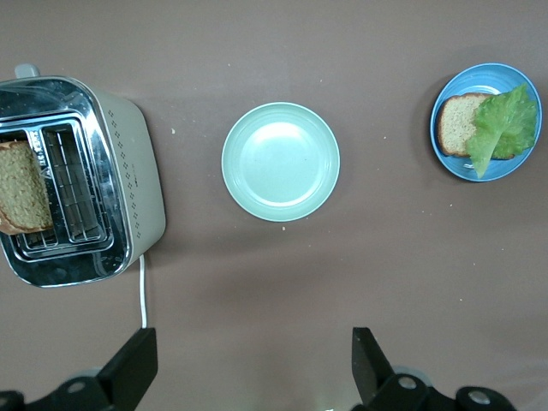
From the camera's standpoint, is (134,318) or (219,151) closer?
(219,151)

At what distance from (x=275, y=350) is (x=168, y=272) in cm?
25.3

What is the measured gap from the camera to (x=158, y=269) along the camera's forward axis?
0.599m

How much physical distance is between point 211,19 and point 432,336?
27.88 inches

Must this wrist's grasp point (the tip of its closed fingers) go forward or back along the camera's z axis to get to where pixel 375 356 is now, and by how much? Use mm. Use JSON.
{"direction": "back", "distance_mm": 43}

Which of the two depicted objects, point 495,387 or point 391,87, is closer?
point 391,87

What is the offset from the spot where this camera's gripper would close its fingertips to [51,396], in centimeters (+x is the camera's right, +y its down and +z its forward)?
(-5.8, -0.5, -6.4)

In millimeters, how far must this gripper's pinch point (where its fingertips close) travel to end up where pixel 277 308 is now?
478

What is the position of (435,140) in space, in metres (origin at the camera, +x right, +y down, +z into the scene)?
(0.277, -0.119, 0.575)

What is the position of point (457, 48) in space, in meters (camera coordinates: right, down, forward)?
(0.310, -0.276, 0.563)

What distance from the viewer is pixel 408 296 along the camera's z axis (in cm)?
63.6

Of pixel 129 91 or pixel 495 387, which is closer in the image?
pixel 129 91

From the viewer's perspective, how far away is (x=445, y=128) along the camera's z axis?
1.842 feet

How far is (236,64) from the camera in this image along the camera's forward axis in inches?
21.54

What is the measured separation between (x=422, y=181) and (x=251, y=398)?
533 mm

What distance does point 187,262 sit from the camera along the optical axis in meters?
0.600

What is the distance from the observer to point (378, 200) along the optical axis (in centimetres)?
60.0

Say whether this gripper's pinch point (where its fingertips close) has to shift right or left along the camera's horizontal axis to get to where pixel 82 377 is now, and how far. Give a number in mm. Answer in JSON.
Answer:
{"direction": "left", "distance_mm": 54}

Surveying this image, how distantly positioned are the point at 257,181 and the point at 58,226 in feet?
0.981

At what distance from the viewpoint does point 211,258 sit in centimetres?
60.1

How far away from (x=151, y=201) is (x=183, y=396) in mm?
405

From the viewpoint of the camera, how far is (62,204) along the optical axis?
395 millimetres

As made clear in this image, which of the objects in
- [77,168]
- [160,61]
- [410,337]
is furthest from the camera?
[410,337]

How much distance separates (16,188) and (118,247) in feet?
0.415

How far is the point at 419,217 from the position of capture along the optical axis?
610 millimetres

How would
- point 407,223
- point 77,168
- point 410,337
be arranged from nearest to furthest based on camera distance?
1. point 77,168
2. point 407,223
3. point 410,337

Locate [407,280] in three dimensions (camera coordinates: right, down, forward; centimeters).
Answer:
(24.8, 13.6, 63.0)
